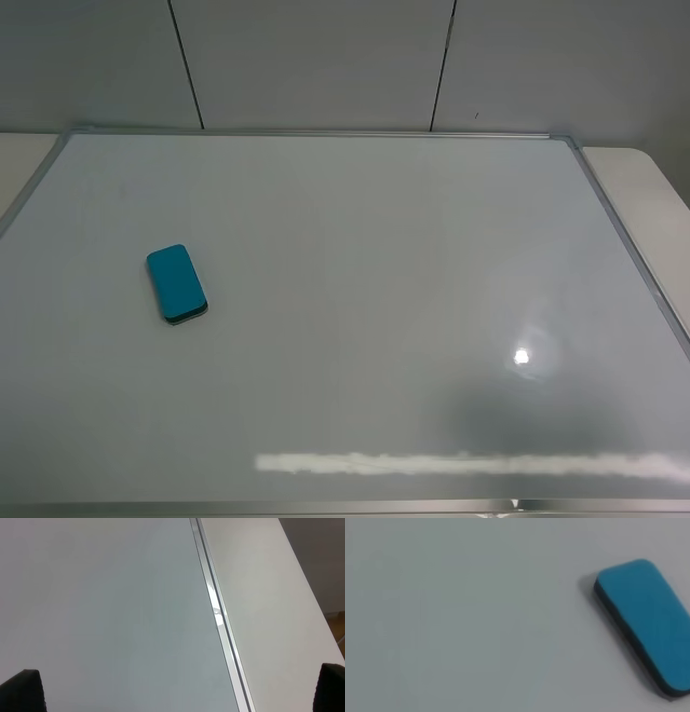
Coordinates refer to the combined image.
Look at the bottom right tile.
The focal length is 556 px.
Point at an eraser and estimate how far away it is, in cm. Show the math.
Position in the image: (661, 627)
Edge pixels: (631, 646), (685, 608)
Apparent span = sqrt((685 - 631)^2 + (646 - 608)^2) = 66 px
Actual span ≈ 3.6 cm
Depth = focal length * actual span / apparent span = 556 * 3.6 / 66 = 30.3 cm
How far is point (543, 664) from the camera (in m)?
0.326
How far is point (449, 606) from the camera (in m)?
0.345
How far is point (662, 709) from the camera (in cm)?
31.4
